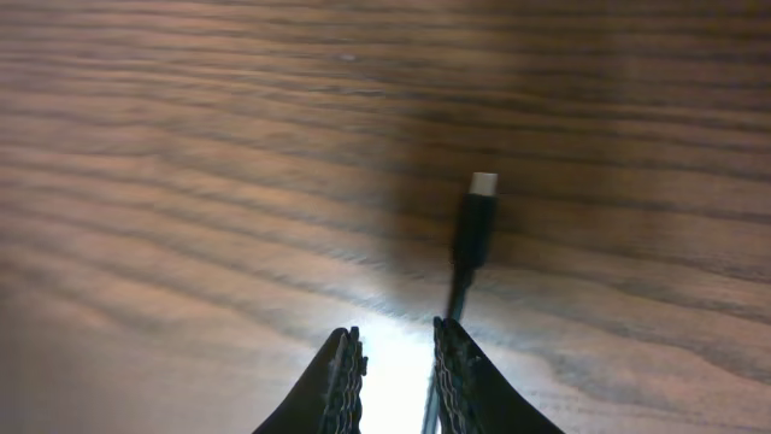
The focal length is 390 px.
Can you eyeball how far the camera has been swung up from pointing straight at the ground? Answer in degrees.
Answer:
11
